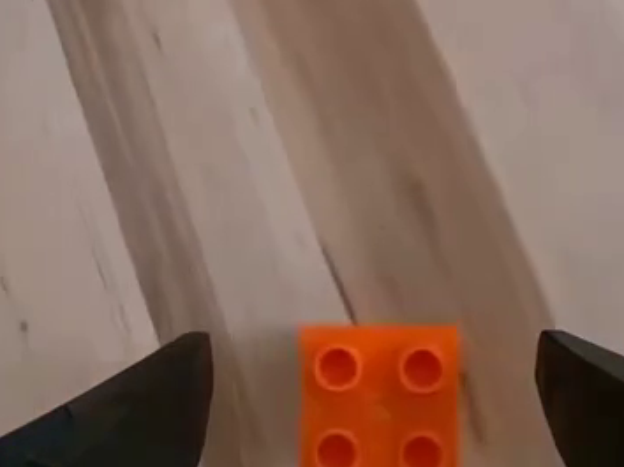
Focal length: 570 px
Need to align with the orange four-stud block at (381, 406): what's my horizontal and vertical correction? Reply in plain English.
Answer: You point straight at the orange four-stud block at (381, 406) after moving 0.0 inches to the right and 0.4 inches down.
